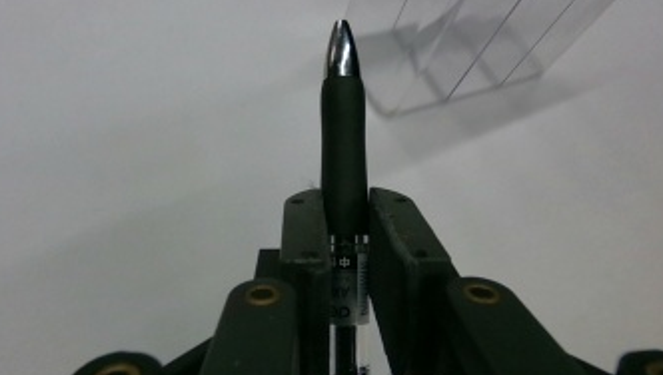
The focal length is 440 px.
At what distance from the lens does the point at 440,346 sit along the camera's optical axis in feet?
0.233

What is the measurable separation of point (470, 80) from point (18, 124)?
220 millimetres

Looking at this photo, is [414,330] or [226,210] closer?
[414,330]

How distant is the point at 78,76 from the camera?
19.9 centimetres

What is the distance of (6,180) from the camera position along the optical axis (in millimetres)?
166

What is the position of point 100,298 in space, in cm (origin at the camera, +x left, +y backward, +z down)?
(8.5, -15.4, 4.1)

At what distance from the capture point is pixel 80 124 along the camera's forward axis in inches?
7.36

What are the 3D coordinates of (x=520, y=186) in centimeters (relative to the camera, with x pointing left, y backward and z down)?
(-9.9, -23.2, 0.0)

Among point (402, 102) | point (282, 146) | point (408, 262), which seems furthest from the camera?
point (402, 102)

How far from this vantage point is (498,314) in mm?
62

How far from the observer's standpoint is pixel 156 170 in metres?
0.185

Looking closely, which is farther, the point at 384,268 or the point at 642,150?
the point at 642,150

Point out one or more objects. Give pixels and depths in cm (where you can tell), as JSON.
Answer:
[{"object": "clear divided box", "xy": [486, 24]}, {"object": "pen", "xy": [344, 144], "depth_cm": 9.2}]

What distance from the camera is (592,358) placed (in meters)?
0.192

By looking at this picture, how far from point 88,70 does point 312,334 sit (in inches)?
7.49

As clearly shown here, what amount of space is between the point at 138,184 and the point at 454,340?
0.509 feet

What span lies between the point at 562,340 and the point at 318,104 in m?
0.158

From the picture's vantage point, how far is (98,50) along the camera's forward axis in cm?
20.9
